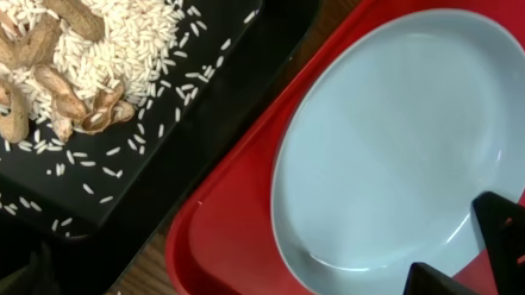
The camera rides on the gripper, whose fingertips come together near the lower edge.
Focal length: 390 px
1. In the approach direction, what's the distance between the fingertips and the plate at x=412, y=137 (centimetres)? Leave out the unit.
15
2. Tell me which way, left or right, the TCP should go for the plate at x=412, y=137.
right
